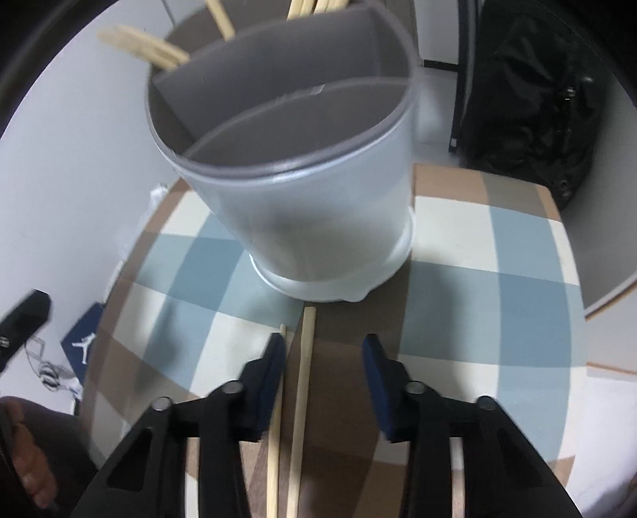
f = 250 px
1. How far back from the lens is point x=513, y=281? Use centimetres. Round it. Reply in plain English.
The camera sees point x=513, y=281 at a depth of 12 cm.
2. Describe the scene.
A grey divided container holding some pale sticks stands on a surface with a blue, brown and white checked pattern. Two more pale sticks lie in front of it, between black gripper jaws. A black bag is in the background, and part of a person's hand shows at the left edge.
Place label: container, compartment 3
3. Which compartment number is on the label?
The label says compartment 3.
4. Is point x=394, y=469 more remote from the camera than point x=456, y=142? Return a boolean.
False
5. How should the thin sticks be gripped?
Gently, around the middle.
6. Okay, how far behind the grey divided utensil holder at x=310, y=199 does the checked tablecloth at x=497, y=247 sit? Use centimetres. Round it. Reply in plain English.
The depth offset of the checked tablecloth at x=497, y=247 relative to the grey divided utensil holder at x=310, y=199 is 7 cm.
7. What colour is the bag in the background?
Black.
